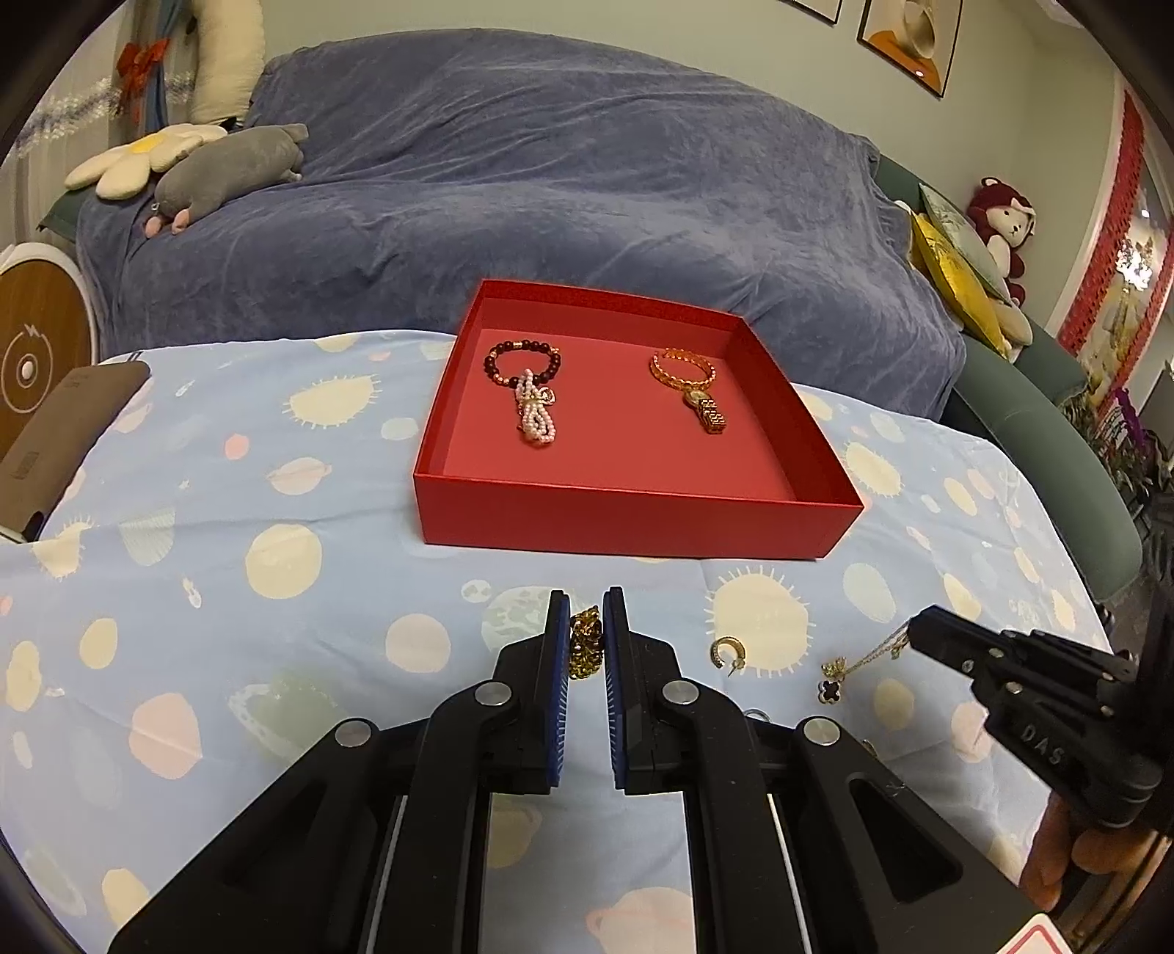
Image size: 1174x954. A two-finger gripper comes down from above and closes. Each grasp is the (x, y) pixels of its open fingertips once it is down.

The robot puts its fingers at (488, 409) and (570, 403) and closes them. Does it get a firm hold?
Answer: Yes

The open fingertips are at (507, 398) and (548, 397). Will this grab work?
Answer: Yes

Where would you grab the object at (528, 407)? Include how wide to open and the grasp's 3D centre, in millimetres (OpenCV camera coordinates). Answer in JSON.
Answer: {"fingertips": [[509, 409], [551, 406]], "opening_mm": 30, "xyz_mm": [-40, -58, 301]}

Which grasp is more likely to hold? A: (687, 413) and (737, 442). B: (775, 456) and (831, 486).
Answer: B

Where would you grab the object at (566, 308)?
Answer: [[690, 423], [733, 430]]

